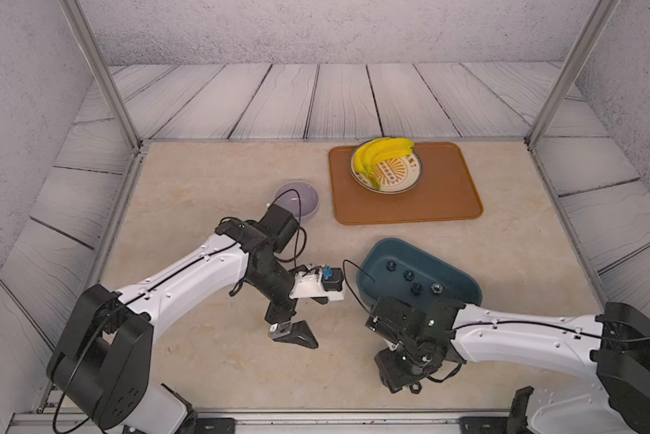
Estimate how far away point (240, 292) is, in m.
0.683
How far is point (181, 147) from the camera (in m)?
1.236
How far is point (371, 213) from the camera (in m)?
1.066
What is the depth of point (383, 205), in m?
1.078
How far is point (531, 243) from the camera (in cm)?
101.6
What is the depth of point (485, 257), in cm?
99.3
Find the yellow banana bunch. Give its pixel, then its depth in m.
(367, 154), 1.116 m
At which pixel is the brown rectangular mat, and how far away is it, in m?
(446, 187), 1.100 m
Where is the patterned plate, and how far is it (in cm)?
(389, 166), 115.9 cm
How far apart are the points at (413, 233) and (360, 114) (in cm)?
36.9
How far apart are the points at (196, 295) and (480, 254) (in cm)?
72.3
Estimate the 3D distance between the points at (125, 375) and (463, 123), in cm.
108.3
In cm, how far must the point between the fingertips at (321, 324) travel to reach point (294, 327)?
9.5
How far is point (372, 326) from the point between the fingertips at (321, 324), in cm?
11.7
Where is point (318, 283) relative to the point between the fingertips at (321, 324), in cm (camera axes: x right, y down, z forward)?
-0.7, -9.7, -8.4
